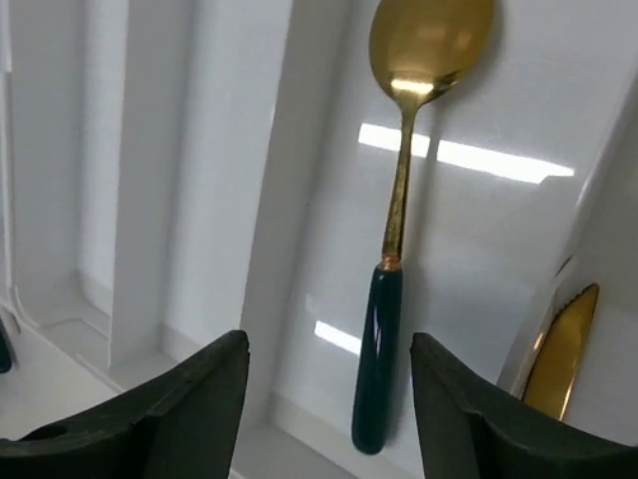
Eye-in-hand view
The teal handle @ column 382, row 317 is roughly 1.4 cm across.
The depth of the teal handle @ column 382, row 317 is 18.5 cm.
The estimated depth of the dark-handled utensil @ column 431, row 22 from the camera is 15.4 cm.
